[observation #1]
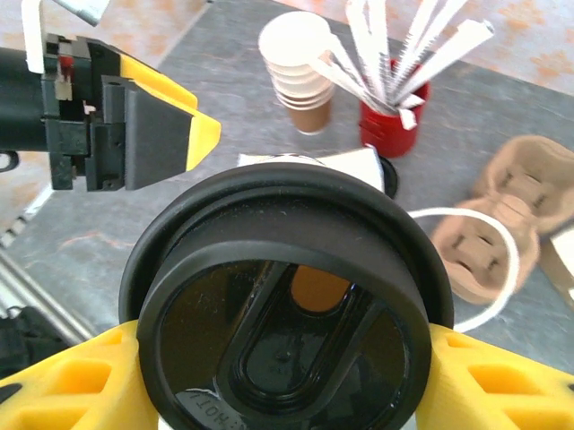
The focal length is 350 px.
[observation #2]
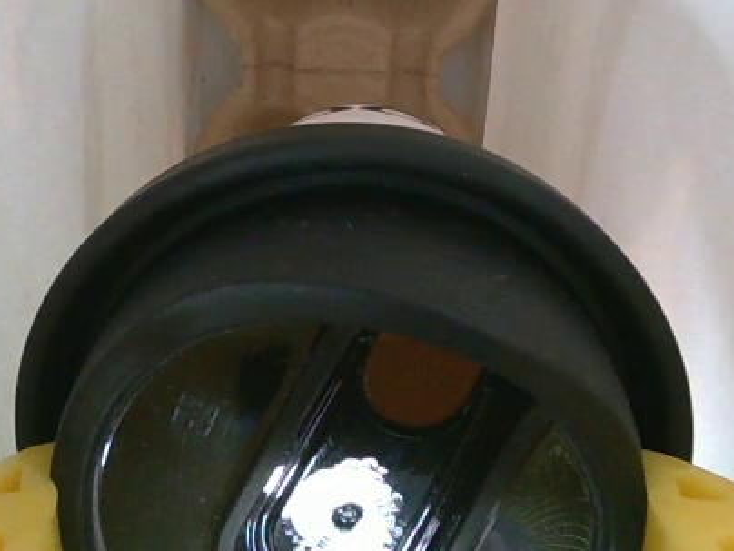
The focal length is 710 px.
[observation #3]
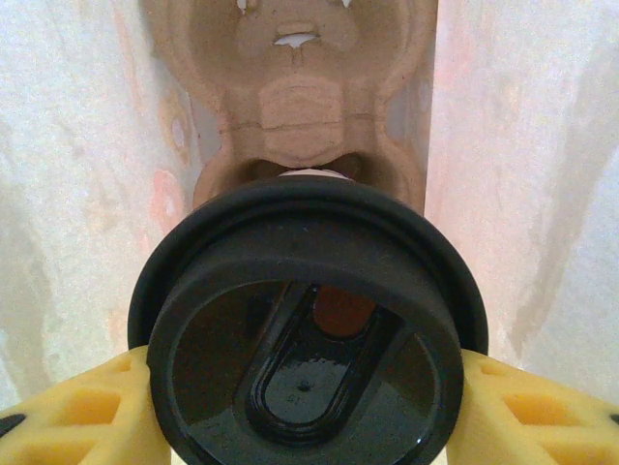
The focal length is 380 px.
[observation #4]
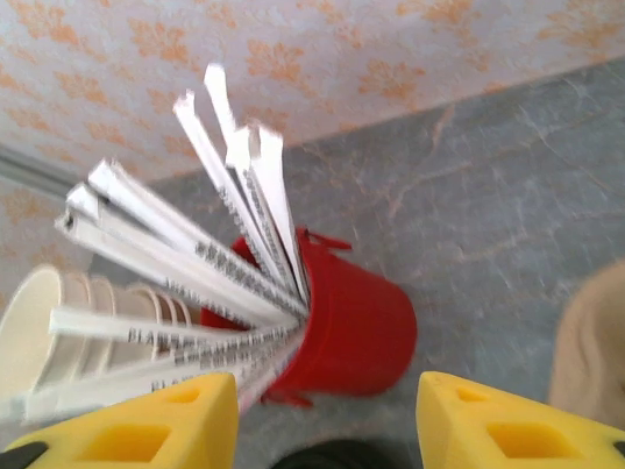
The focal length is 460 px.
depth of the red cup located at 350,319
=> 0.263 m
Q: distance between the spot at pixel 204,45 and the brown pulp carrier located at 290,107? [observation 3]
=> 0.041 m
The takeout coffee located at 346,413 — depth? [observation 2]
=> 0.077 m
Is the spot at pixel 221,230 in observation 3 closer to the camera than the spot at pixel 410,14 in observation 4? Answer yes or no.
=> yes
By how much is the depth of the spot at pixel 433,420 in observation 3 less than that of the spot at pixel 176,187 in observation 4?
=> 0.535 m
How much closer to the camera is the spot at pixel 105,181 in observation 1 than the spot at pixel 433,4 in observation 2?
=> 0.039 m
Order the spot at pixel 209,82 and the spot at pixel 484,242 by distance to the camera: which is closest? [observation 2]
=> the spot at pixel 484,242
